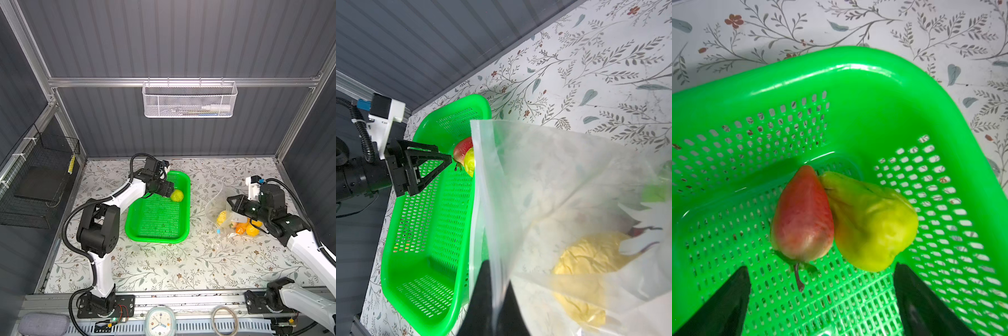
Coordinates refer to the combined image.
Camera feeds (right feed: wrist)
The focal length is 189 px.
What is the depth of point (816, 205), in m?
0.138
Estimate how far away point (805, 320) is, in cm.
16.9
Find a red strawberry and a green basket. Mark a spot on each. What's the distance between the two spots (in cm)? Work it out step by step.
Red strawberry: at (802, 215), depth ≈ 13.2 cm
Green basket: at (843, 72), depth ≈ 11.8 cm
Gap across the image ≈ 9.0 cm
Depth gap = 13.2 − 11.8 = 1.4 cm
Distance = √(gap across the image² + depth gap²) = √(9.0² + 1.4²) = 9.1 cm
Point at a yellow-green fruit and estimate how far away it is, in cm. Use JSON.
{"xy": [870, 224], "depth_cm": 13.0}
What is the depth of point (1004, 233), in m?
0.110
